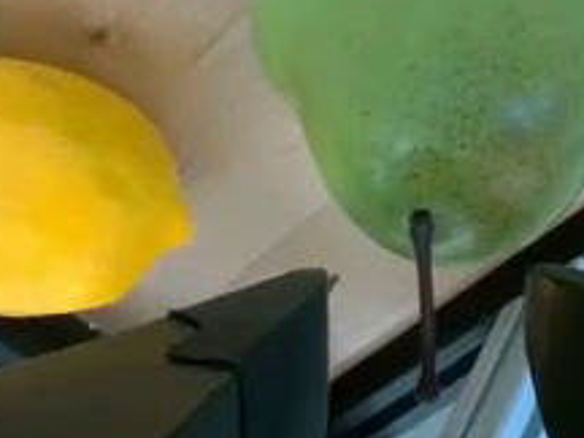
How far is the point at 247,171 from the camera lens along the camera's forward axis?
20.5cm

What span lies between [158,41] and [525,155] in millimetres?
98

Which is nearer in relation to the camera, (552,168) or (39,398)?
(39,398)

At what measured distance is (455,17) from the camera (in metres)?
0.111

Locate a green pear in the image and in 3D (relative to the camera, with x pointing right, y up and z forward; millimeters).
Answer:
[493,6], at (26, 27, 110)

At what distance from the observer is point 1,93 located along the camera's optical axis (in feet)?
0.526

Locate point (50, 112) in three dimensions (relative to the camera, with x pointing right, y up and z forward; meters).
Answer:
(-0.044, 0.020, 0.162)

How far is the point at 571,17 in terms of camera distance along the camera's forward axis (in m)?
0.112

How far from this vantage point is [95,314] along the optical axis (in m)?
0.234

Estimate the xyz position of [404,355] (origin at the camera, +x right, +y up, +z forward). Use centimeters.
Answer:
(3.1, -3.7, 23.9)

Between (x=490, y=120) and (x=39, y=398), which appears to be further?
(x=490, y=120)

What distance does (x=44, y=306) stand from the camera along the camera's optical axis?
0.564 feet

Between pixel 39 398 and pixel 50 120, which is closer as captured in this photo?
pixel 39 398

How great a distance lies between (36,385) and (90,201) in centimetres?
10.3

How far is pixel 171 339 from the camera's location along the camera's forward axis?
0.075 metres

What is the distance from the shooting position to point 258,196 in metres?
0.210

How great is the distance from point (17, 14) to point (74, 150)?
3.8 centimetres
